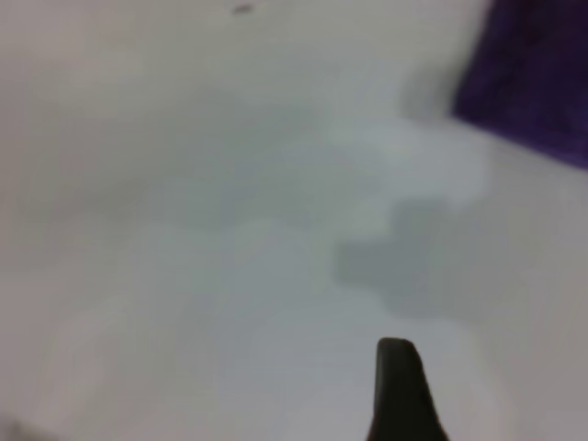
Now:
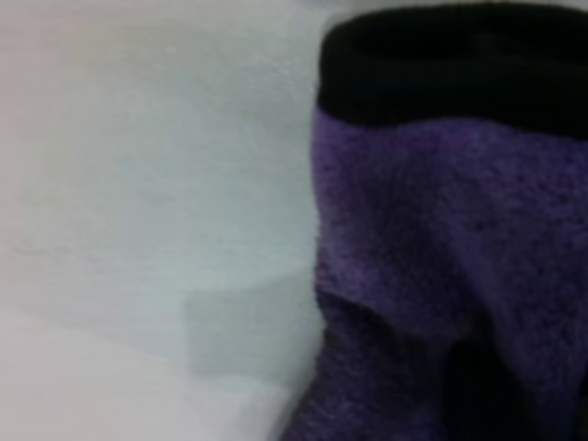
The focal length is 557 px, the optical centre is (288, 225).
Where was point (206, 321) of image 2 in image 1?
[431, 24]
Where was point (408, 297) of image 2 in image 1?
out of view
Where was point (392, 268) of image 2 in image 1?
out of view
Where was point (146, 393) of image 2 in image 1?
[394, 74]
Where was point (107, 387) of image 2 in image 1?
[374, 71]
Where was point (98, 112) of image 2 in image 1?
out of view
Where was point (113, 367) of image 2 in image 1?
[379, 57]
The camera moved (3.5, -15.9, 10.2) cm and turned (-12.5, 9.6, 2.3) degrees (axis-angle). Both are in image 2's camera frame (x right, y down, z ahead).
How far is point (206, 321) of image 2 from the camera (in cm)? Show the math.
Same point in image 1: (431, 24)
Lens distortion: small
With the camera's turn undone = (431, 24) rotated by (12.5, -9.6, -2.3) degrees = (333, -124)
Shift in y = -124 - 321 = -445 px
Pixels from centre = -124 - 225 = -349 px
Depth = (focal length · move down - pixels from centre · move ahead) / shift = (557 · (-15.9) - (-349) · 10.2) / (-445) = (-8856.3 - (-3559.8)) / (-445) = -5296.5 / (-445) = 11.9 cm
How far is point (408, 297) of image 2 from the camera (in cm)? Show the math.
Same point in image 1: out of view, so can't triangulate
Estimated depth ≈ 10.3 cm
